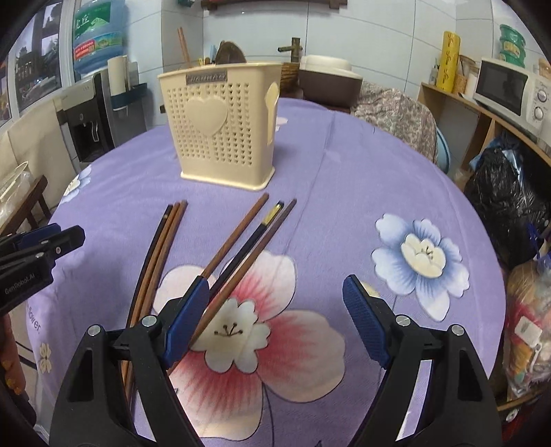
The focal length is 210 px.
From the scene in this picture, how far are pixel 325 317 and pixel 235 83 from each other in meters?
0.226

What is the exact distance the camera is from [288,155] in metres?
0.334

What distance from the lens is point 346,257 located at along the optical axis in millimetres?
195

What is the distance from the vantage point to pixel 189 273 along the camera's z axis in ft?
0.580

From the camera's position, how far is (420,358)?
4.8 centimetres

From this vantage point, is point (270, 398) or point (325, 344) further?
point (325, 344)

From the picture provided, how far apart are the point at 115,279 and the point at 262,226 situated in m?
0.165

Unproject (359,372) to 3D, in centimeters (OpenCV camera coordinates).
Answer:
(6.2, 11.1, 11.8)

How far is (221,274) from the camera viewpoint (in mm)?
174

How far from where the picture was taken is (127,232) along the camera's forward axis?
20.6 centimetres

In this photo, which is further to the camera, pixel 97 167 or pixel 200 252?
pixel 97 167

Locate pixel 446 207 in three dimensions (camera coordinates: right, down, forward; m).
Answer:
(0.272, -0.023, 0.257)

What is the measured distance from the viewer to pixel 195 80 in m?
0.177

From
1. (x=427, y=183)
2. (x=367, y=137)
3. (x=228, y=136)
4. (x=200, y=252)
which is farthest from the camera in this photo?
(x=367, y=137)

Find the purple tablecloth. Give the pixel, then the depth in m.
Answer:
(344, 179), 0.291 m

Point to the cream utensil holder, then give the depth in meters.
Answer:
(220,124), 0.211 meters

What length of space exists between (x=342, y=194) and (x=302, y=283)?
0.142m

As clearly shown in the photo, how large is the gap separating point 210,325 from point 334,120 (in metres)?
0.505

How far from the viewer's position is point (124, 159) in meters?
0.333
